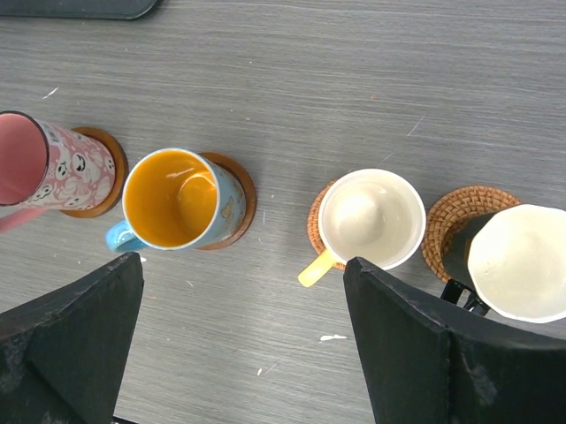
(1) The spot at column 409, row 221: less than 0.14m from camera?
Solution: No.
(2) What distance is the spot at column 370, row 68 from the camera at, in m?
Solution: 0.416m.
(3) Tell me the distance between the spot at column 189, row 145 and the spot at column 279, row 54. Report lengths in m.
Solution: 0.142m.
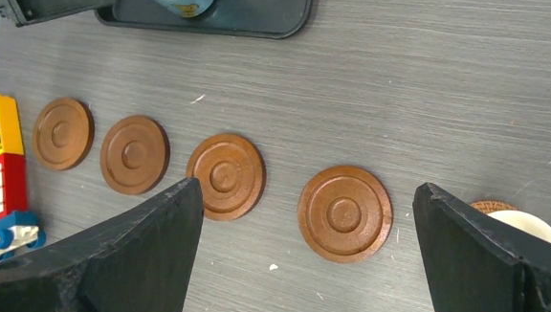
(4) The spot at column 116, row 11: less than 2m from camera?
Solution: Yes.
(5) What distance is the spot at column 163, row 234 from the camera at, in m?
Solution: 0.114m.
(6) Tell me the distance between the spot at column 239, row 5 and the spot at column 275, row 135. Report lengths in m.
Solution: 0.188m.
